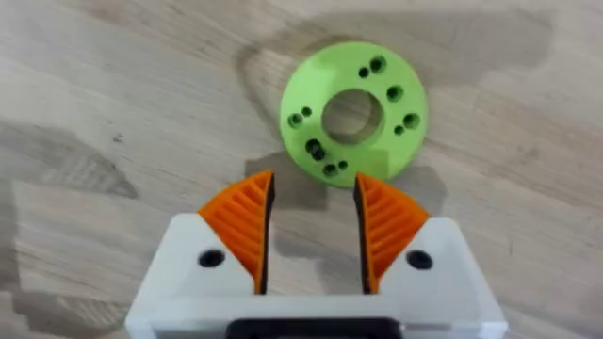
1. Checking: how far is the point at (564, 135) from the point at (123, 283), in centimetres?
33.5 centimetres
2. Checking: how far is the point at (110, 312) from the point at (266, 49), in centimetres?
24.7 centimetres
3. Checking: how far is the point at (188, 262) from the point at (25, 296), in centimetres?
24.7 centimetres
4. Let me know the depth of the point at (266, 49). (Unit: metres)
0.215 metres
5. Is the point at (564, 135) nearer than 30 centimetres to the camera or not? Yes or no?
yes
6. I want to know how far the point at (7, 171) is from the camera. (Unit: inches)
9.9 inches
